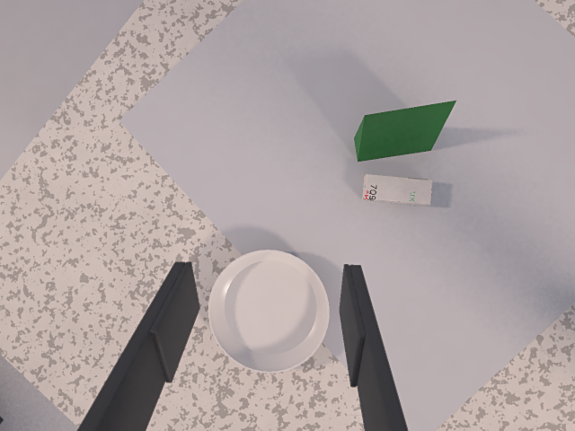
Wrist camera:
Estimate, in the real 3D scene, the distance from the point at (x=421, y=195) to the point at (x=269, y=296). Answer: 147 millimeters.
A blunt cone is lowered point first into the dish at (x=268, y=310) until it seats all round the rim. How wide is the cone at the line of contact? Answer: 93 millimeters.
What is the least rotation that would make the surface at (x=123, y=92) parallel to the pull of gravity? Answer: 90°.
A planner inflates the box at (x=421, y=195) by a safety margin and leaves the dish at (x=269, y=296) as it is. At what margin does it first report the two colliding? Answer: 69 millimeters.
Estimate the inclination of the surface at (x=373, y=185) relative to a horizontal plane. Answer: 0°.
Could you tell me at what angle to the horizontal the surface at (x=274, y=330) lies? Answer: 0°.
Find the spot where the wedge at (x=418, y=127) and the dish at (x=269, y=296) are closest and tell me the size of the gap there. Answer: 94 millimeters.
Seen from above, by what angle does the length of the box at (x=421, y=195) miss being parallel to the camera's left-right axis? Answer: 6°.
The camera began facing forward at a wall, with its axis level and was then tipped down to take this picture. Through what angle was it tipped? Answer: 85°.
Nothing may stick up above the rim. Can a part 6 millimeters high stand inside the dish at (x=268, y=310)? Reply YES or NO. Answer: YES.
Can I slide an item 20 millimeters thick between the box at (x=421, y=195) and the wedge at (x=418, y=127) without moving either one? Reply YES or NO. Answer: NO.
